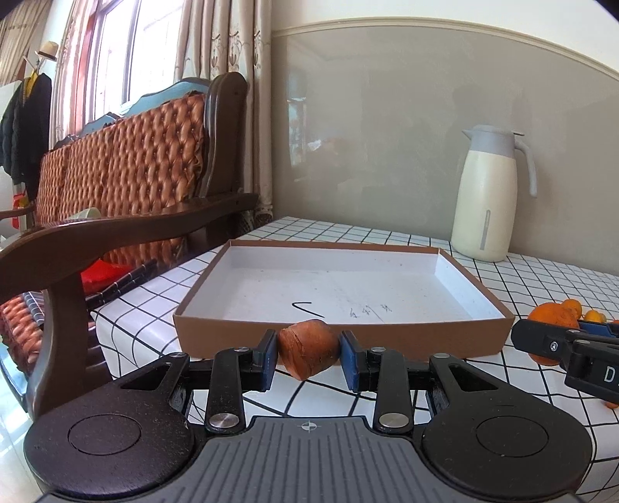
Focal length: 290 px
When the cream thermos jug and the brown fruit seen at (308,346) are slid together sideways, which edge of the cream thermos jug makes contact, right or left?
Left
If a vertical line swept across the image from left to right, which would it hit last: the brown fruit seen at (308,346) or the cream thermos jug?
The cream thermos jug
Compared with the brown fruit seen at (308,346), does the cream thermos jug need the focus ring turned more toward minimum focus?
No
